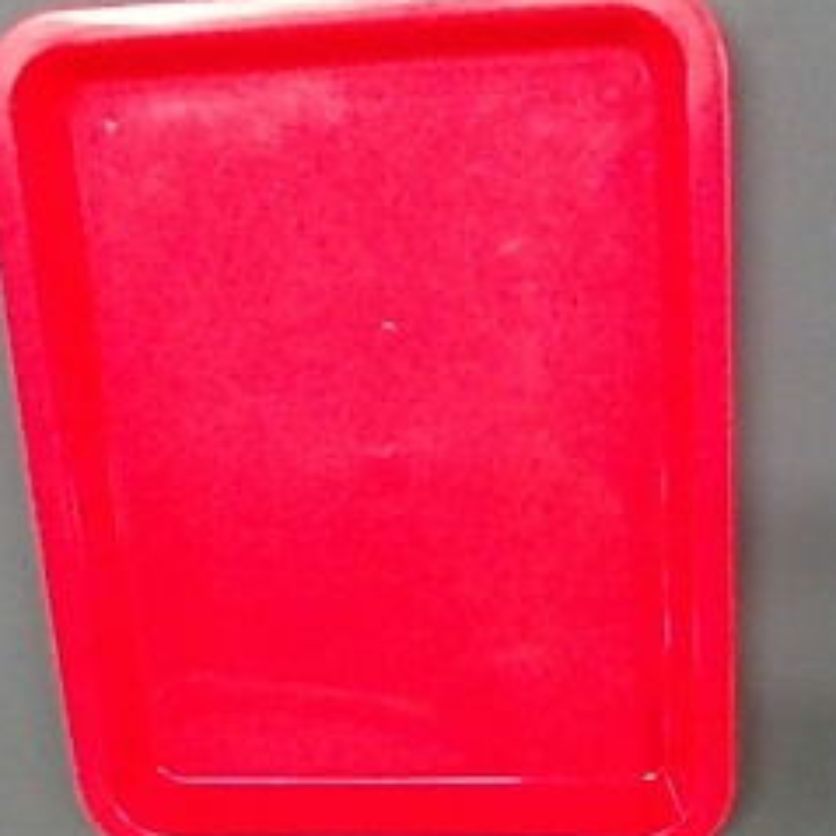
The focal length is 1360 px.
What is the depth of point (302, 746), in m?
0.566
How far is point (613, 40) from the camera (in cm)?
47.2
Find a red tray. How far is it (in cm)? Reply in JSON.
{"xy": [369, 260], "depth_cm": 50.6}
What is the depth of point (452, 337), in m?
0.511
